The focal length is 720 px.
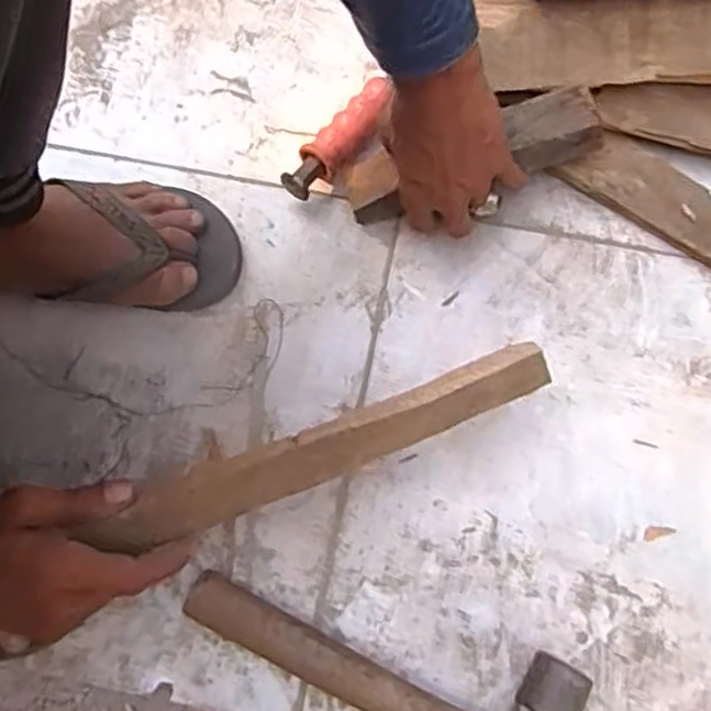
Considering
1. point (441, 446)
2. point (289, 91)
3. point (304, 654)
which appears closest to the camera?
point (304, 654)

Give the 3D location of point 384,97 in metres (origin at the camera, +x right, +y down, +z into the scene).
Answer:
(0.023, -0.203, 0.550)

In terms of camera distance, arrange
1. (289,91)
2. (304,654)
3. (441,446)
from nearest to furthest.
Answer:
(304,654) → (441,446) → (289,91)

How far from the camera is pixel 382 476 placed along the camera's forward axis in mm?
520

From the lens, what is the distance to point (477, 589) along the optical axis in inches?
19.61

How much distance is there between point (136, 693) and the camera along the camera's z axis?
0.496 metres

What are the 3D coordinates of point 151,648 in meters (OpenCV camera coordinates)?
(-0.136, 0.195, 0.500)

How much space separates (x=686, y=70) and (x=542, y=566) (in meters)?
0.372

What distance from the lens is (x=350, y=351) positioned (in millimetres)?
541

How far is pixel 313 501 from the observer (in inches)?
20.34

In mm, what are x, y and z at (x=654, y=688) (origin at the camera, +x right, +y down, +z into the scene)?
(197, 218, 481)

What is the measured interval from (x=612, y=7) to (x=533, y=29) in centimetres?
5.8

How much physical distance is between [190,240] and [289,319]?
95 millimetres

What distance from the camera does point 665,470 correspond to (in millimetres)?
509

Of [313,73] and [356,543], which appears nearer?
[356,543]

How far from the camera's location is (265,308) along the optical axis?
1.800 feet

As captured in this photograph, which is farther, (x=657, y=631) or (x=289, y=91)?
(x=289, y=91)

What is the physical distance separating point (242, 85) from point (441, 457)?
349 mm

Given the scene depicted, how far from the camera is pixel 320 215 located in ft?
1.855

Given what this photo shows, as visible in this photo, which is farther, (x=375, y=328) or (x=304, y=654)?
(x=375, y=328)

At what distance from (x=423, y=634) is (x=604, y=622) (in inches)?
4.83

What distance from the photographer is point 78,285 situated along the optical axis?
1.712 ft

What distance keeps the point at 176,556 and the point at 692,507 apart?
1.145ft
